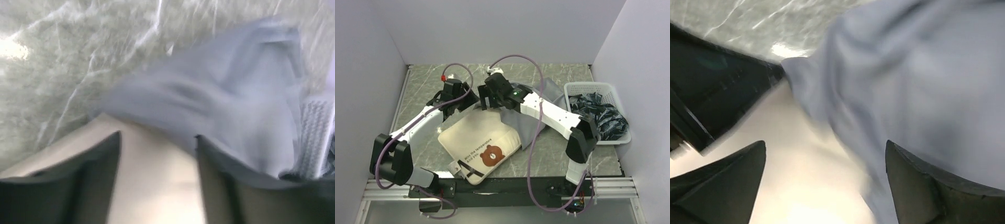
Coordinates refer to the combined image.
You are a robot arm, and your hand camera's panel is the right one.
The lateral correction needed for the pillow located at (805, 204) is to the left.
